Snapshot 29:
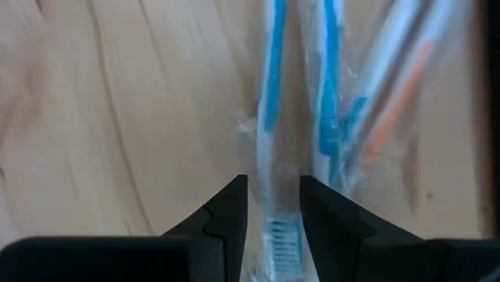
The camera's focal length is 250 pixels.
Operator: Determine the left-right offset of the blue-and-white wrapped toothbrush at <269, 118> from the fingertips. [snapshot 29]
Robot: 0.2 centimetres left.
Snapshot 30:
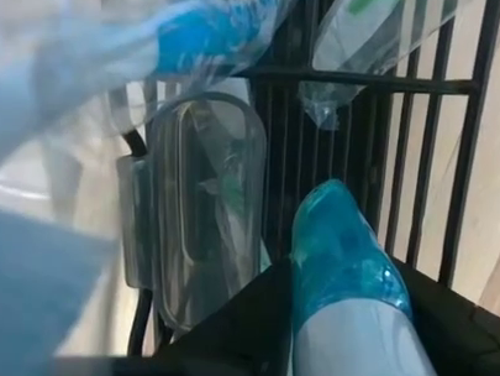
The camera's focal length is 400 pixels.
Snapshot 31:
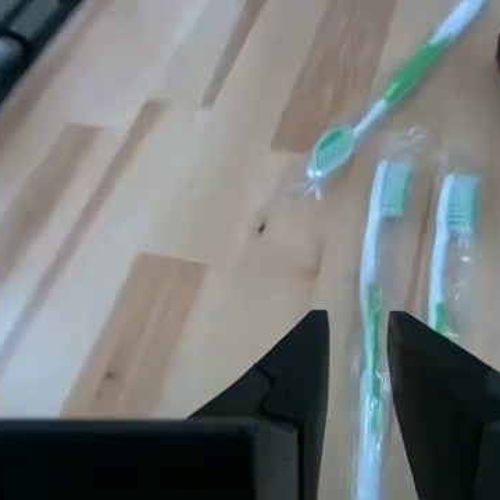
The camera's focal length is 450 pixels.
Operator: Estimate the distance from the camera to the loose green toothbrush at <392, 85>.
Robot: 25.4 centimetres.
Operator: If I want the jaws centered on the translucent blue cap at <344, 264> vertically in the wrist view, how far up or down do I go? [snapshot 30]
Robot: 1.5 centimetres up.
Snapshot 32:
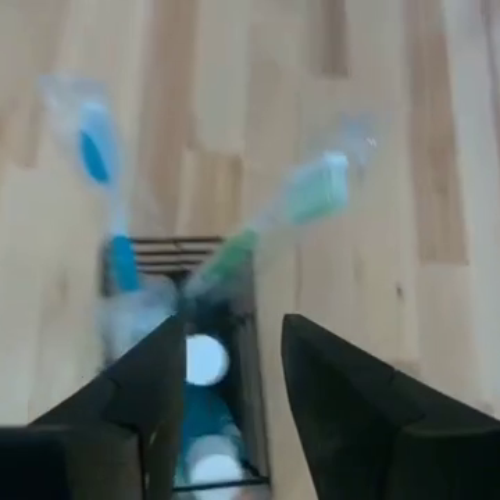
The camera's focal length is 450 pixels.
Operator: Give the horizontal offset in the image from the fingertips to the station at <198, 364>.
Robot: 1.0 centimetres left.
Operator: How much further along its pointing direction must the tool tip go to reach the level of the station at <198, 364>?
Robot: 7.8 centimetres.
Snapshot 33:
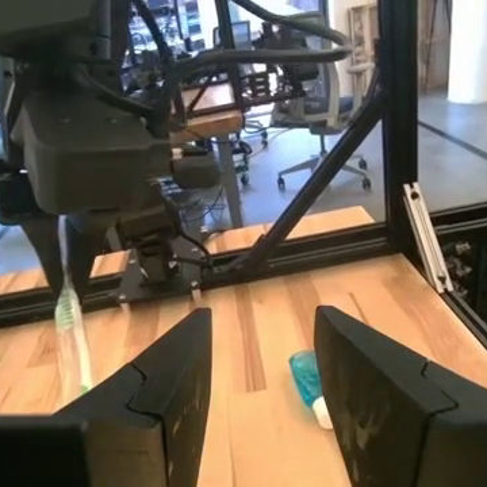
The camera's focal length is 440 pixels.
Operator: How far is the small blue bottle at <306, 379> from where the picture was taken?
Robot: 43.8 centimetres.
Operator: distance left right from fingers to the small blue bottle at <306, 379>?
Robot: 6.8 centimetres right.
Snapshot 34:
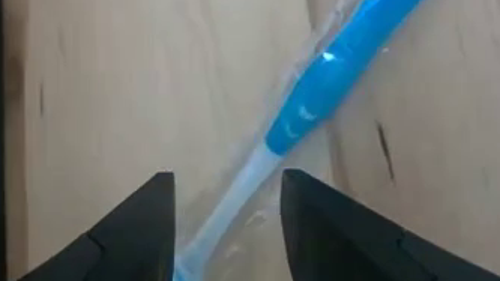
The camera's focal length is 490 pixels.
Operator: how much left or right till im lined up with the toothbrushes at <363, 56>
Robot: 3.2 centimetres right.
